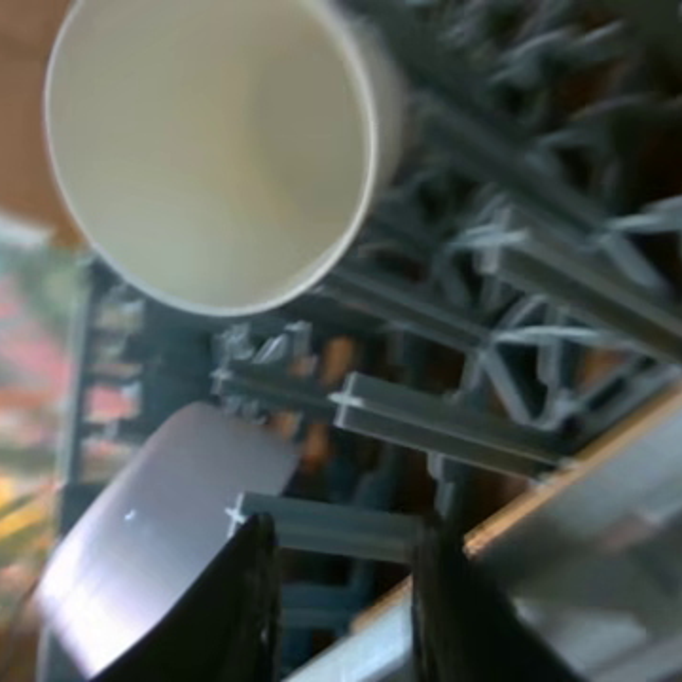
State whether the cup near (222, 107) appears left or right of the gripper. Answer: left
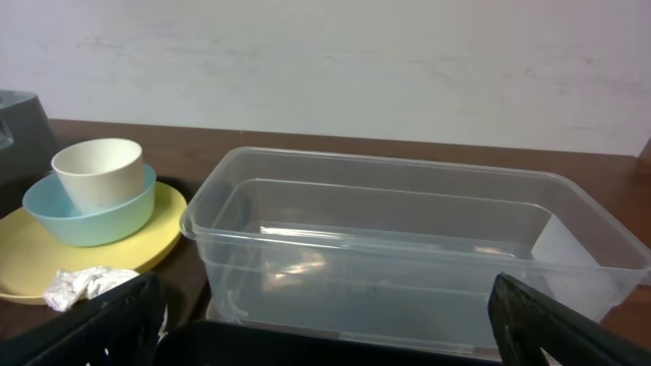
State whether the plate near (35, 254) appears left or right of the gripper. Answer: left
